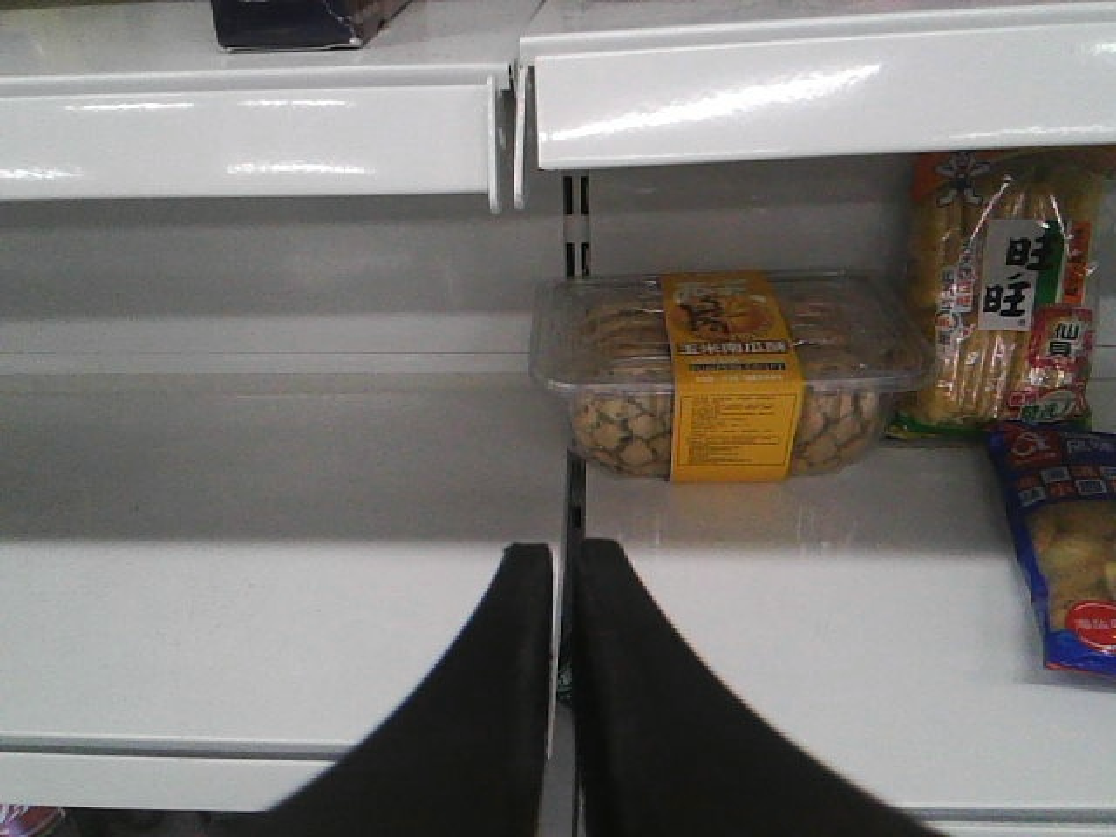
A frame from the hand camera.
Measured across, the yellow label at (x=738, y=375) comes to 7.0 centimeters.
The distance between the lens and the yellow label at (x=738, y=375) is 49.0 centimeters.
